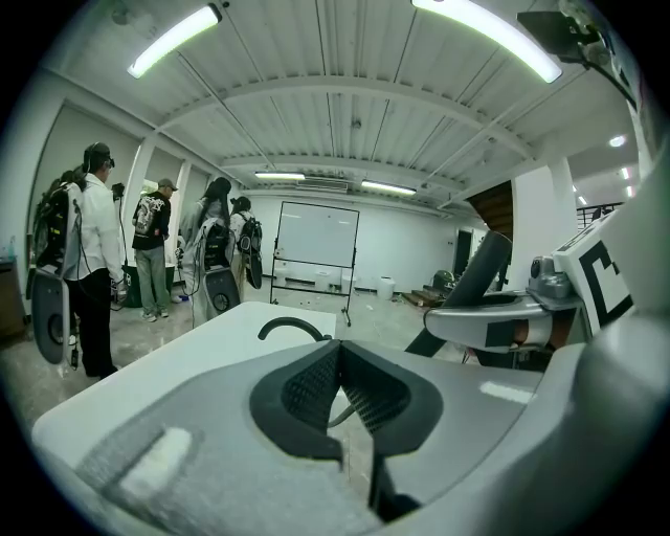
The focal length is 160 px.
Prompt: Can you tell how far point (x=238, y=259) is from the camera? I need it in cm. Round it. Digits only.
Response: 155

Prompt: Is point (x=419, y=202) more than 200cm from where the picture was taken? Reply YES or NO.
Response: YES.

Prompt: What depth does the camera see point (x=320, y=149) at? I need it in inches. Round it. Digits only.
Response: 97

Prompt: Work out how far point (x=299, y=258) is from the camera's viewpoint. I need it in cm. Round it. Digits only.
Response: 229

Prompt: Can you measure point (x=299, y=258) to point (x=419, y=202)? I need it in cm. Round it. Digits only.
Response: 368

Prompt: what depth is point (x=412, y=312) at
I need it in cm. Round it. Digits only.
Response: 301

